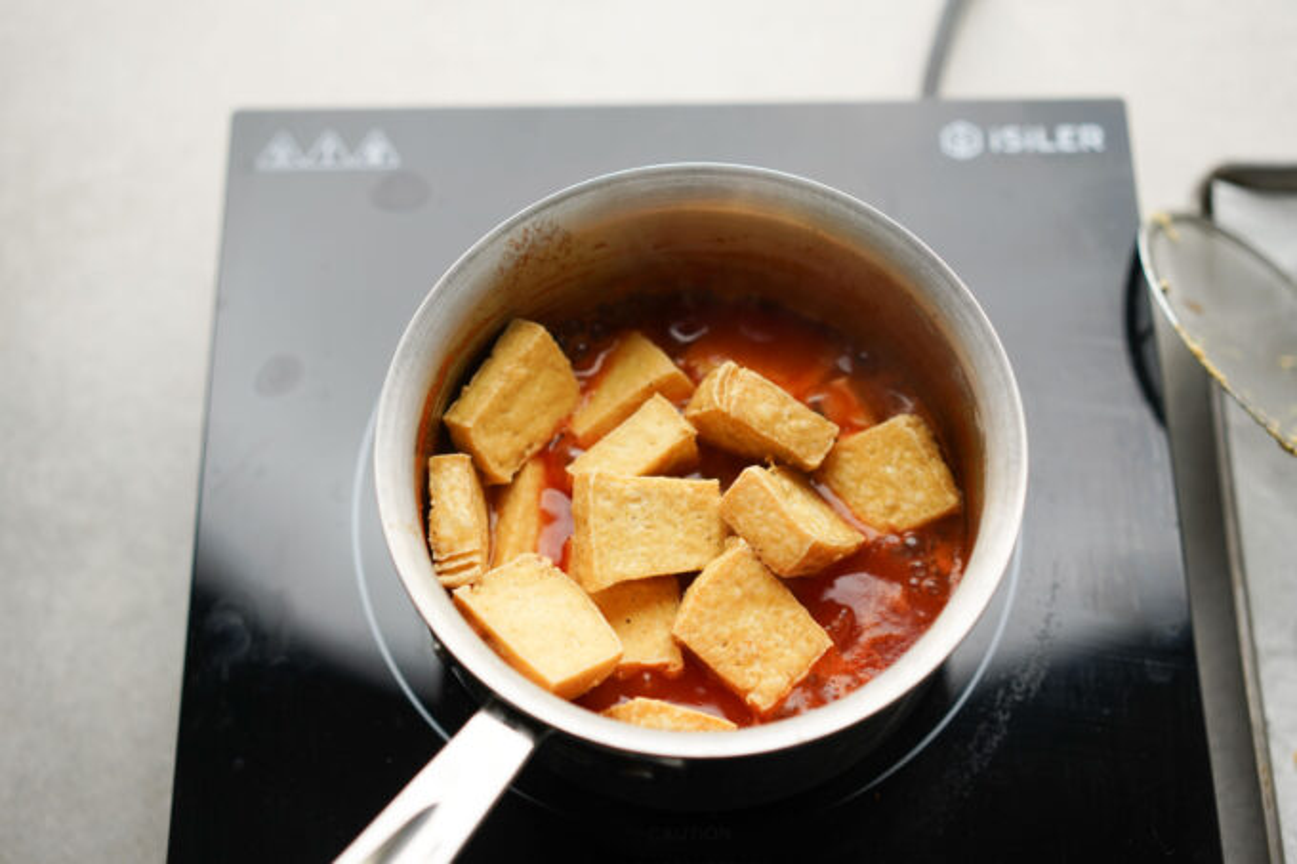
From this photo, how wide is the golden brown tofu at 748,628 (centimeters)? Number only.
3.9
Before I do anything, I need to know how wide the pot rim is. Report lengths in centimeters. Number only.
15.9
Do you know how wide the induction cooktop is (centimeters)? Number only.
29.6
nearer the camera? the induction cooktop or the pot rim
pot rim
